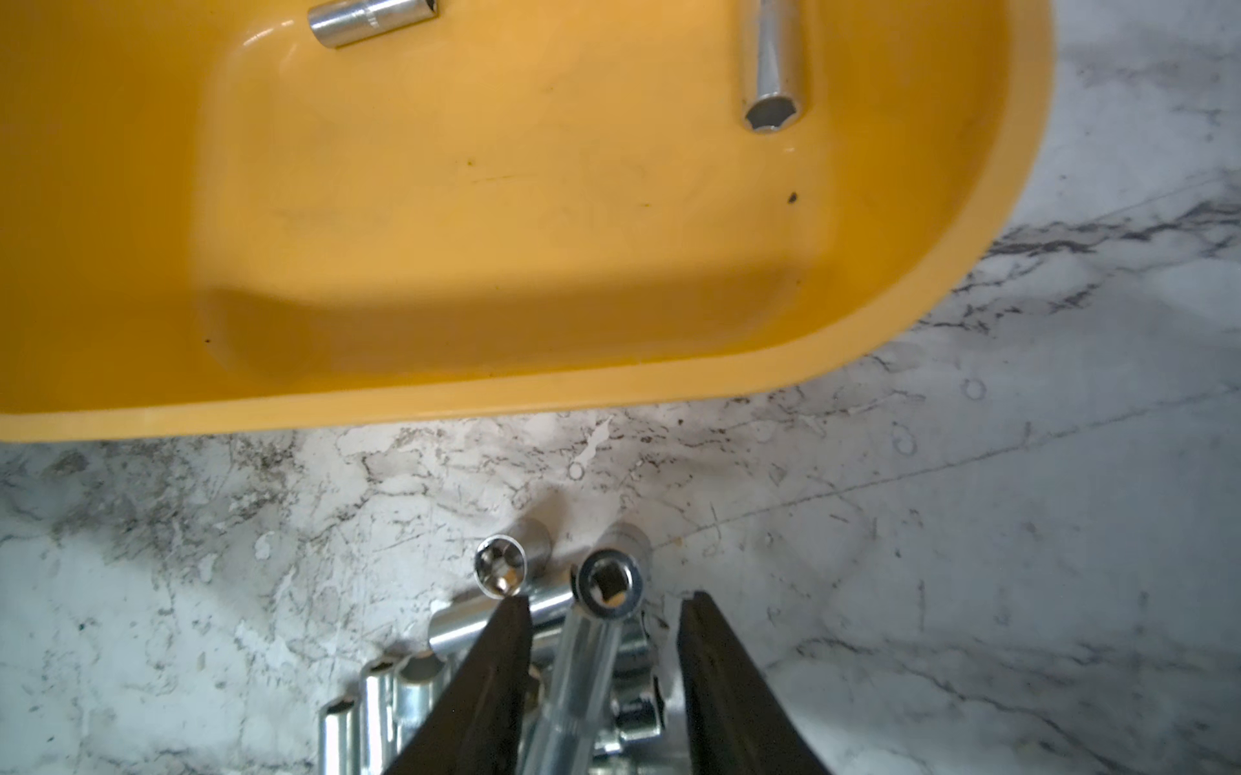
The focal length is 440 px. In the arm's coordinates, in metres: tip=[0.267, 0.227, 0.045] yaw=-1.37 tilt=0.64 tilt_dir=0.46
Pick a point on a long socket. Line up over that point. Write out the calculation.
Long socket: pixel (605, 595)
Where the gripper would land: (617, 609)
Offset right in the image ≈ -0.003 m
Offset up in the image ≈ 0.003 m
Image right, in the arm's axes = (cos(yaw), sin(yaw)) = (cos(-1.37), sin(-1.37)) = (0.199, -0.980)
Image up, in the arm's axes = (-sin(yaw), cos(yaw)) = (0.980, 0.199)
Move = offset right · image right + offset up · image up = -0.003 · (0.199, -0.980) + 0.003 · (0.980, 0.199) = (0.002, 0.004) m
Goal = tip + move = (0.267, 0.227) + (0.002, 0.004) = (0.269, 0.231) m
Distance to move = √(0.002² + 0.004²) = 0.004 m
Lined up to begin with (within 0.02 m)? 0.004 < 0.02, so yes
